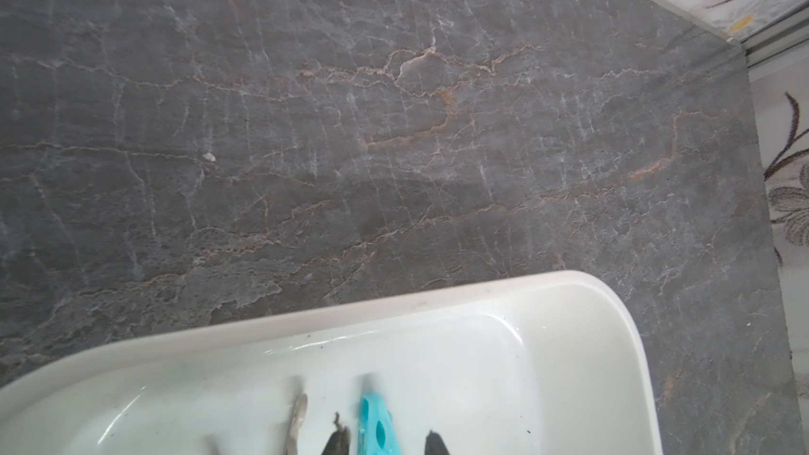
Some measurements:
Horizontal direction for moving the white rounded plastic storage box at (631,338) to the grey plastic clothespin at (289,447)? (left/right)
left
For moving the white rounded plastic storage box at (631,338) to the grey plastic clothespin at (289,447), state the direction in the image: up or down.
down
